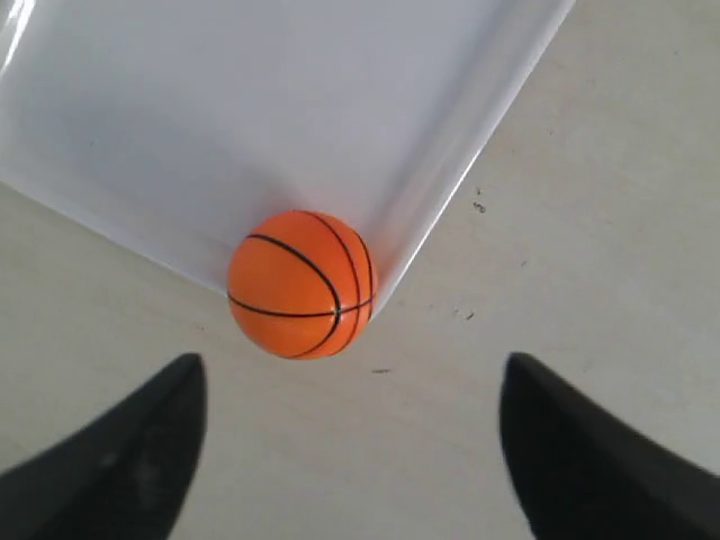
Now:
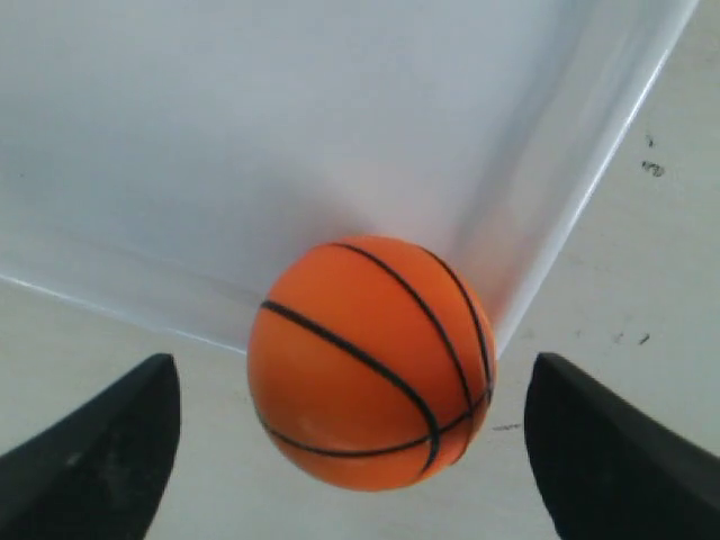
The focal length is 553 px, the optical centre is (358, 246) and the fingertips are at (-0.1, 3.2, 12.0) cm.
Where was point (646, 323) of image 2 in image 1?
[472, 306]
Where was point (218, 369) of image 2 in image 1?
[185, 302]
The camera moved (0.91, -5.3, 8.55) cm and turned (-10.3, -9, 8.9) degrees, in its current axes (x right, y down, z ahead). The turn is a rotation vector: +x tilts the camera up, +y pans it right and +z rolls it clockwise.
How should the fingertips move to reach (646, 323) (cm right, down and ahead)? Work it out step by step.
Match in image 1: (472, 306)
Lens distortion: small
Without the rotation = (472, 306) rotated by (10.3, 9, -8.9) degrees = (567, 181)
Disparity in y = 181 − 323 = -142 px
Pixels from centre = 181 − 246 = -65 px
Depth = (focal length × move down − pixels from centre × move ahead) / disparity = (553 × (-5.3) − (-65) × 8.55) / (-142) = (-2930.9 − (-555.75)) / (-142) = -2375.15 / (-142) = 16.7 cm
Right of the camera = (x − centre x) × depth / focal length = (646 − 358) × 16.7 / 553 = 8.7 cm
Down from the camera = (y − centre y) × depth / focal length = (323 − 246) × 16.7 / 553 = 2.3 cm
From the fingertips = (right, down, depth) − fingertips = (8.7, 2.3, 16.7) − (-0.1, 3.2, 12.0) = (8.8, -0.9, 4.7) cm
Is that point where the fingertips would close? no
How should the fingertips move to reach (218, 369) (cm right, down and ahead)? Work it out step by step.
Match in image 1: (185, 302)
Lens distortion: small
Without the rotation = (185, 302) rotated by (10.3, 9, -8.9) degrees = (280, 221)
Disparity in y = 221 − 369 = -148 px
Pixels from centre = 221 − 246 = -25 px
Depth = (focal length × move down − pixels from centre × move ahead) / disparity = (553 × (-5.3) − (-25) × 8.55) / (-148) = (-2930.9 − (-213.75)) / (-148) = -2717.15 / (-148) = 18.4 cm
Right of the camera = (x − centre x) × depth / focal length = (218 − 358) × 18.4 / 553 = -4.7 cm
Down from the camera = (y − centre y) × depth / focal length = (369 − 246) × 18.4 / 553 = 4.1 cm
From the fingertips = (right, down, depth) − fingertips = (-4.7, 4.1, 18.4) − (-0.1, 3.2, 12.0) = (-4.6, 0.9, 6.4) cm
Is that point where the fingertips would close? no
